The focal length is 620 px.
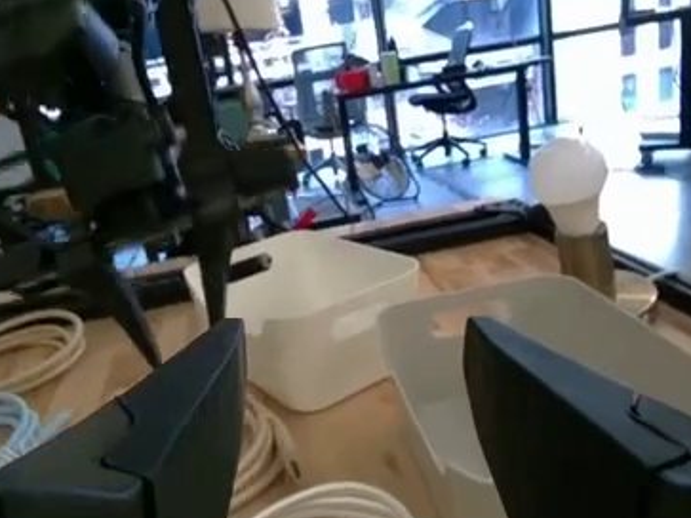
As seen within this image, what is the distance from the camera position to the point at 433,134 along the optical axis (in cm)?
431.2

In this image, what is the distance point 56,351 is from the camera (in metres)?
0.63

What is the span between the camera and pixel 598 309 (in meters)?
0.40

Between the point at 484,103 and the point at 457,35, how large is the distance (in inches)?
19.91

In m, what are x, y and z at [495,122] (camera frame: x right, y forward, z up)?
(1.048, 4.392, 0.955)

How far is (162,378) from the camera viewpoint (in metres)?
0.08

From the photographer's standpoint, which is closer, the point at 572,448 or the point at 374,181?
the point at 572,448

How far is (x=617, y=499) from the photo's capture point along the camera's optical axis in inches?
2.78

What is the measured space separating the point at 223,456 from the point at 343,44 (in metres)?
4.45

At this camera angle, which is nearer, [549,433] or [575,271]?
[549,433]

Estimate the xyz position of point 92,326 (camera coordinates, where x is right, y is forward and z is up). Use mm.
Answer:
(-286, 686, -76)

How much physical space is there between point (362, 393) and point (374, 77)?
12.370ft

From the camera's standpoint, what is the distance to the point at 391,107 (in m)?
4.08

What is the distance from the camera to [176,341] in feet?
2.02

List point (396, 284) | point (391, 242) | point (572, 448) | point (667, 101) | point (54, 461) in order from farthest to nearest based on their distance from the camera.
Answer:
point (667, 101)
point (391, 242)
point (396, 284)
point (572, 448)
point (54, 461)

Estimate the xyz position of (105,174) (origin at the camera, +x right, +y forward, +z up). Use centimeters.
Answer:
(-12.3, 31.0, 4.3)

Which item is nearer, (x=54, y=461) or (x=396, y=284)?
(x=54, y=461)

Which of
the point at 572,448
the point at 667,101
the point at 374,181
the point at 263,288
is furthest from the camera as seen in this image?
the point at 667,101

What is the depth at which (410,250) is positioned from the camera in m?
0.77

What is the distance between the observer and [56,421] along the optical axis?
48.0 centimetres

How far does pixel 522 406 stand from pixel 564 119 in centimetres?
474.2

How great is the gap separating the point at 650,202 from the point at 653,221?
36.5cm

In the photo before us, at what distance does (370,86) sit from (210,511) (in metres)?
4.05
